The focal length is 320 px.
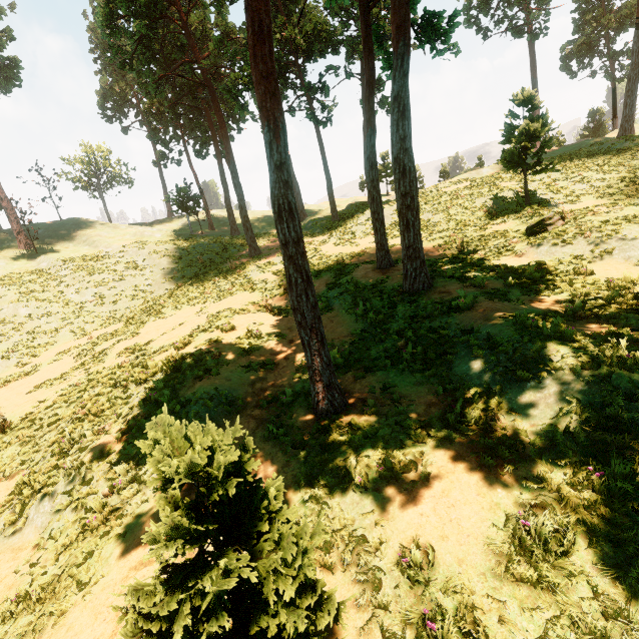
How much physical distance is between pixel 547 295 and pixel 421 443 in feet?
22.6

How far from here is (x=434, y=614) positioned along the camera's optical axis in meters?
3.57

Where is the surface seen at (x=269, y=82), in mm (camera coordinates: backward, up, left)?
(-5629, 4160, 870)

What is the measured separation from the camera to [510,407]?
6047 mm

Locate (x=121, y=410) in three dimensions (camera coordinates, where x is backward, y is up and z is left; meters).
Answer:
(-10.83, -3.06, 6.68)

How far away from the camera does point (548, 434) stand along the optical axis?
17.0 feet

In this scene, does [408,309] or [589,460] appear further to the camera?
[408,309]

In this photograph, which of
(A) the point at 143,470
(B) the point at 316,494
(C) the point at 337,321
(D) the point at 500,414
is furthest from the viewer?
(C) the point at 337,321

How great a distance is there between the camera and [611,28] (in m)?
38.1

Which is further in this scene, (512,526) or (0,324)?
(0,324)

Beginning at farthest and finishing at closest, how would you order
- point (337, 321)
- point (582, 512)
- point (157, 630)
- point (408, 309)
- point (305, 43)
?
point (305, 43) → point (337, 321) → point (408, 309) → point (582, 512) → point (157, 630)

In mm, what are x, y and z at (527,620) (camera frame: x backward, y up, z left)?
(-3504, -3291, -2272)

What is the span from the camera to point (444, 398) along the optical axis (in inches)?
270

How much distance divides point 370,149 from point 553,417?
43.1ft

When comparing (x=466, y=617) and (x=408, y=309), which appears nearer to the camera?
(x=466, y=617)

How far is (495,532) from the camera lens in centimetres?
428

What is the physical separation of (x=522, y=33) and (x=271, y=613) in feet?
156

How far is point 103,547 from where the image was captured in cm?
611

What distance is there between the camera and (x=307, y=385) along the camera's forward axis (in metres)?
9.20

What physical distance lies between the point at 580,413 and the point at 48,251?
44346 millimetres

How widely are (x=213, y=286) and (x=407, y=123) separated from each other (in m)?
16.5

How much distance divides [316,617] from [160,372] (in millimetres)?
10215

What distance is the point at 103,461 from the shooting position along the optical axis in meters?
8.22
